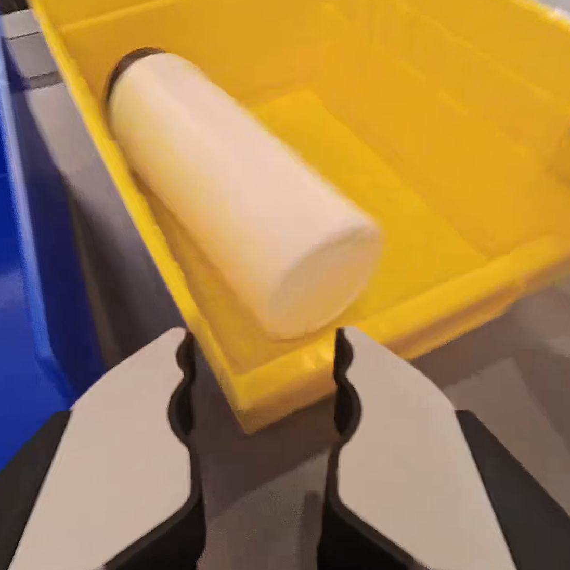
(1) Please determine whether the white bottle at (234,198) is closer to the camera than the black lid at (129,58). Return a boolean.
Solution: true
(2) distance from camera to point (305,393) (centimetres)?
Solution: Estimated at 16.5 centimetres.
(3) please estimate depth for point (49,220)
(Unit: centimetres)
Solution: Point (49,220) sits about 19.9 centimetres away.
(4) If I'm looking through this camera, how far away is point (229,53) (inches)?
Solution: The depth is 13.8 inches.
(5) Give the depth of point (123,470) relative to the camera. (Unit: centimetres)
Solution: The depth is 7.1 centimetres.
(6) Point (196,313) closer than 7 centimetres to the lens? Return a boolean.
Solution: false
